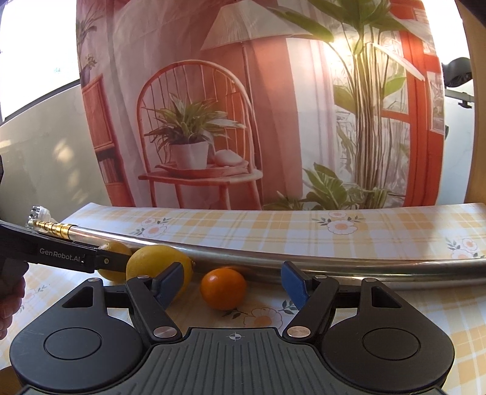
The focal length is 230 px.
**I'd like the distance from the camera to the orange at [223, 287]. Give it in centimetres. Format: JSON**
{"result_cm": 17.4}

**For a two-finger grasp, how wide is the orange at [223, 287], in centimetres? Format: JSON**
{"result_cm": 3.8}

